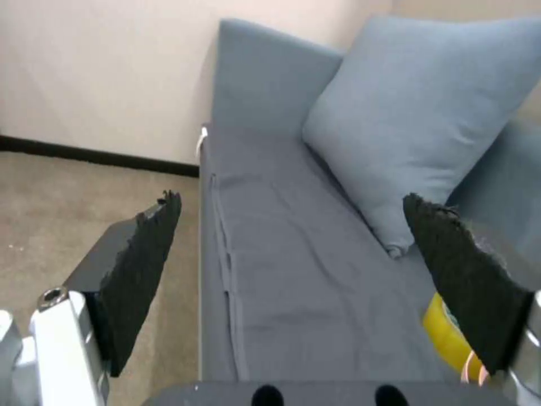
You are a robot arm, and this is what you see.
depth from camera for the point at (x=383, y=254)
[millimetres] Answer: 653 millimetres
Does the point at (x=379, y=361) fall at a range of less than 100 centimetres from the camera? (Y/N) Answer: Y
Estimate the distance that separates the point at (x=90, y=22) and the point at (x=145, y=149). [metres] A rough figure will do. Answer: 0.43 metres
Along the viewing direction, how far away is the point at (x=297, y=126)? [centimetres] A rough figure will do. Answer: 121 centimetres
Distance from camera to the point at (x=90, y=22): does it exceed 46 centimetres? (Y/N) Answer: Y
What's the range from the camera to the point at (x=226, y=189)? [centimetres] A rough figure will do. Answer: 69 centimetres
